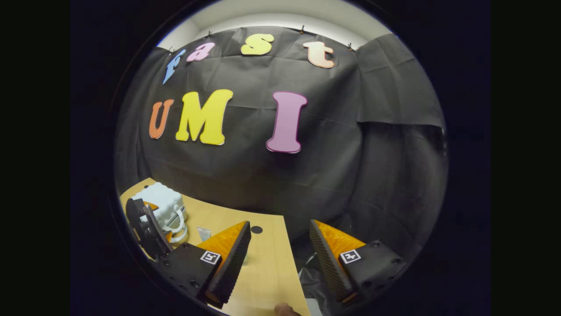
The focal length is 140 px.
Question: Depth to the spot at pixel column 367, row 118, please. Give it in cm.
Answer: approx. 62.1 cm

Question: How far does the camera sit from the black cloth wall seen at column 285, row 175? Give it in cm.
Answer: approx. 66.6 cm

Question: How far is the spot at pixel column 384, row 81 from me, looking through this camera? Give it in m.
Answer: approx. 0.476 m

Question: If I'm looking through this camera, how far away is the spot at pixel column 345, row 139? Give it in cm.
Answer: approx. 68.6 cm

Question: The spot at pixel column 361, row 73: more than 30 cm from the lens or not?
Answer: yes

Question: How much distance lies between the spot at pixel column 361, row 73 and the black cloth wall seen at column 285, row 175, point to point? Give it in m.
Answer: approx. 0.903 m

